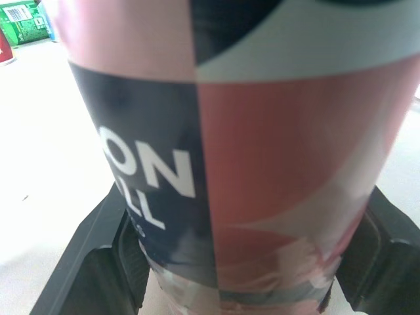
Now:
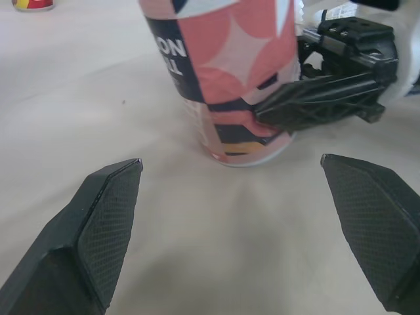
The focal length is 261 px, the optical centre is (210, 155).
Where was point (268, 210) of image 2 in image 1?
out of view
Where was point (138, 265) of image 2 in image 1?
out of view
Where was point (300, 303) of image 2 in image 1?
out of view
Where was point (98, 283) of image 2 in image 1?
on the gripper
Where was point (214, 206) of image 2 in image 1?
out of view
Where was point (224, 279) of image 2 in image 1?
out of view
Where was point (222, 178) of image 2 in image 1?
out of view
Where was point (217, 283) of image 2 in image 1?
out of view
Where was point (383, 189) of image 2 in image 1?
on the gripper
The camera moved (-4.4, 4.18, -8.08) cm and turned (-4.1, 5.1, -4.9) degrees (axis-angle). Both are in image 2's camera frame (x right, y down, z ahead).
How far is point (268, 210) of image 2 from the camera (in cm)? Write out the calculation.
Same point in image 1: out of view, so can't triangulate
Depth ≈ 14.3 cm
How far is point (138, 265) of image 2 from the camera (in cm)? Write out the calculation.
Same point in image 1: out of view, so can't triangulate
Depth ≈ 11.2 cm
